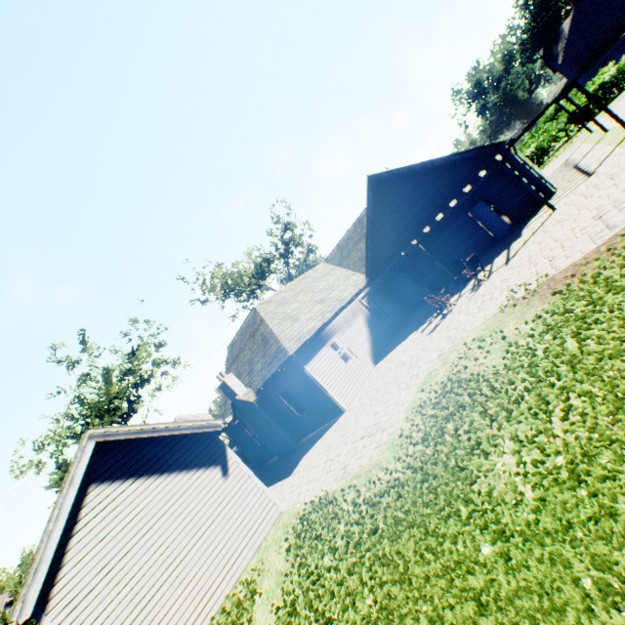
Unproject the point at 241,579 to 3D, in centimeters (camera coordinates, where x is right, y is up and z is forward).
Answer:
(-186, -700, 820)

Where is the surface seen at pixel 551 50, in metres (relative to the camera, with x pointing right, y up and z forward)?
(39.61, 43.50, 51.84)

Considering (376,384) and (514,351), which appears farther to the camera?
(376,384)

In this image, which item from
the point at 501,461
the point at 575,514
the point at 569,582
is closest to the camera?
the point at 569,582

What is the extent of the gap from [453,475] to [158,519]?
25.7ft

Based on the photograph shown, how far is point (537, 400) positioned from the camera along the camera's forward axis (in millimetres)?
4691

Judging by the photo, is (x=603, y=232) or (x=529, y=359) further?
(x=603, y=232)

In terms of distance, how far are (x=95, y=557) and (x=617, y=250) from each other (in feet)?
44.2

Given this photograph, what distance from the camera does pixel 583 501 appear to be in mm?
3121

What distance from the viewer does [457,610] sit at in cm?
323

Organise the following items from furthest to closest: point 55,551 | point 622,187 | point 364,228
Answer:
point 364,228 > point 622,187 > point 55,551

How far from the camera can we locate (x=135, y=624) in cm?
712

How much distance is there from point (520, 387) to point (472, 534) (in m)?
2.69

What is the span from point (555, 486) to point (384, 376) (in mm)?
9867

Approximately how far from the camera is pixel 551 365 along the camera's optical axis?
506 centimetres

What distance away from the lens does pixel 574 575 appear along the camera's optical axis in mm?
2695

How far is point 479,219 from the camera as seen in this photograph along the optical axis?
659 inches

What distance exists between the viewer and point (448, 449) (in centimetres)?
548

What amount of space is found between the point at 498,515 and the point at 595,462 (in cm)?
120

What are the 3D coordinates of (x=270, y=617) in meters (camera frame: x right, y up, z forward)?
(-0.78, -5.76, 5.89)

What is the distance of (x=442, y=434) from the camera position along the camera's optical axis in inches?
240

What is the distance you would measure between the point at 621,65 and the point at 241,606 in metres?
39.7
